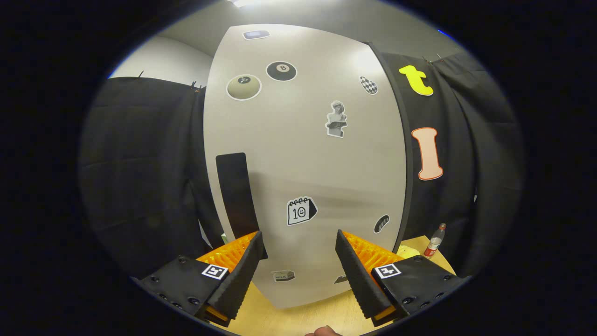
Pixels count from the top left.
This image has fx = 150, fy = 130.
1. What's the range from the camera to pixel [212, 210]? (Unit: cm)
83.5 centimeters
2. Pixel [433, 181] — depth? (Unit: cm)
61.4 centimeters
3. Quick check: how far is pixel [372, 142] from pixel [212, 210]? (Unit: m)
0.978 meters
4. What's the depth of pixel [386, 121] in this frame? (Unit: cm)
24.6 centimeters
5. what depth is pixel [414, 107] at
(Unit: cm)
59.2 centimeters
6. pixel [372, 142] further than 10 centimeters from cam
yes
